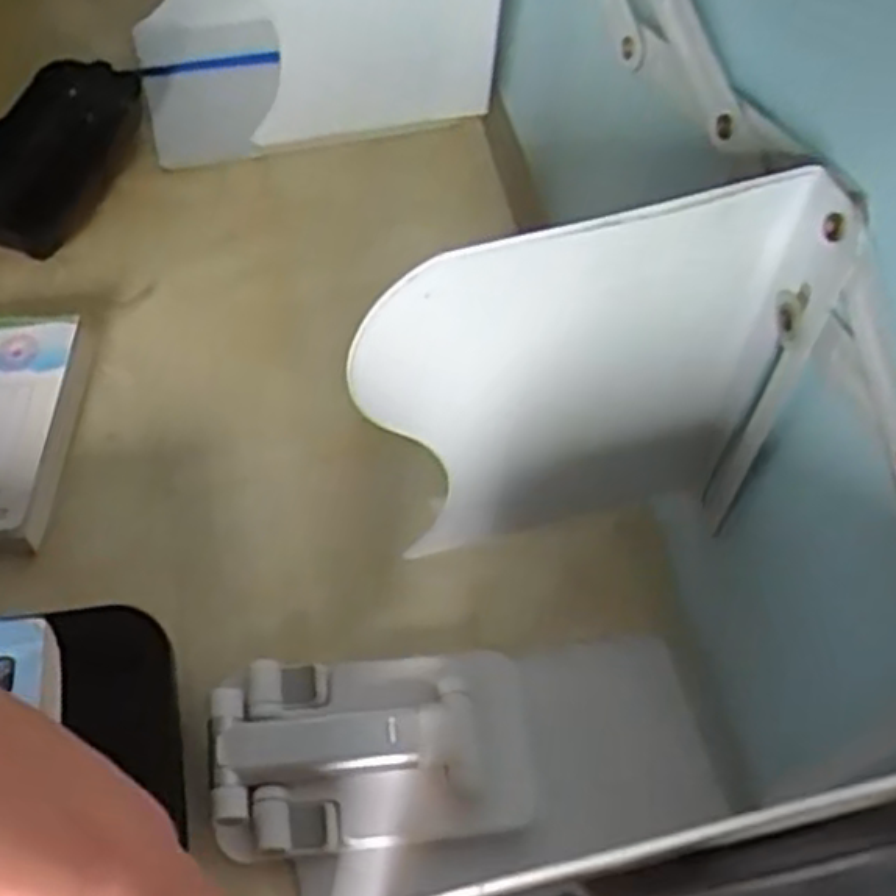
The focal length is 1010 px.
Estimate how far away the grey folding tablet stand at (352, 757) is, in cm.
34.3
